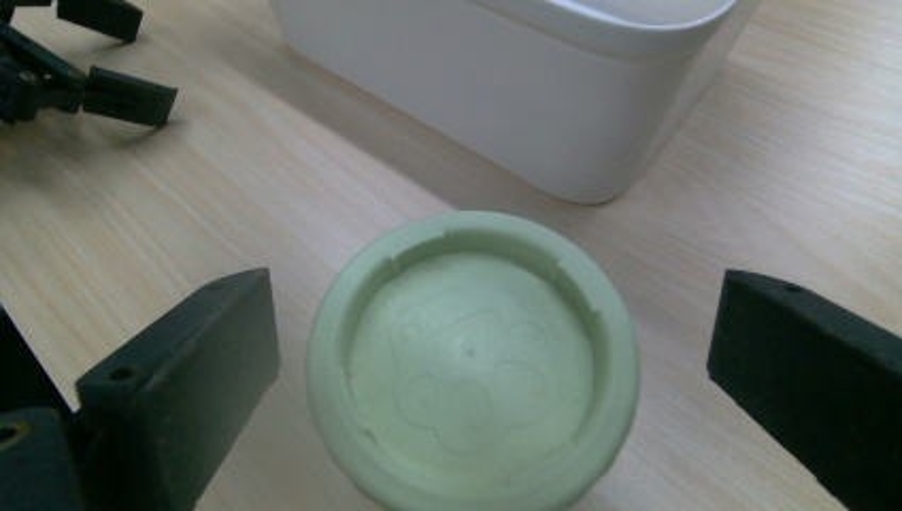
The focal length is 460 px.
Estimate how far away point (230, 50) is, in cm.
30.0
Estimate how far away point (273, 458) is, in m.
0.171
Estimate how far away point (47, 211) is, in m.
0.235
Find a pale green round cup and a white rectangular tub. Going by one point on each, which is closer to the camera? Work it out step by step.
Pale green round cup: pixel (475, 356), depth: about 11.8 cm
White rectangular tub: pixel (558, 81), depth: about 16.8 cm
Depths: 11.8 < 16.8
Answer: pale green round cup
